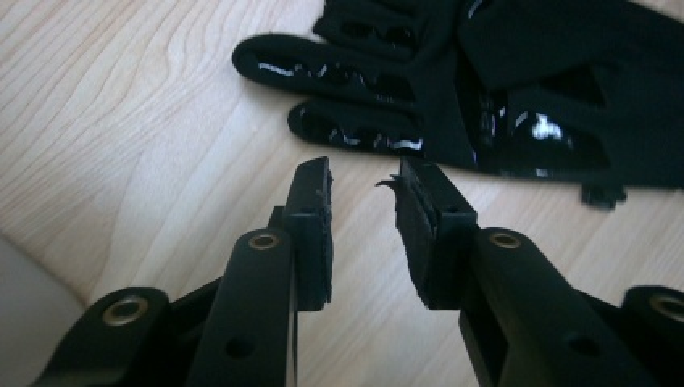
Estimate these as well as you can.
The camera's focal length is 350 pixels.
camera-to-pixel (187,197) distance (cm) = 14.4
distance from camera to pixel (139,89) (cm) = 14.8
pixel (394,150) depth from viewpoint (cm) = 14.8
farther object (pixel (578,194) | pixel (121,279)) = pixel (578,194)
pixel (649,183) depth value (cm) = 15.5
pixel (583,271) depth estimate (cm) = 15.7
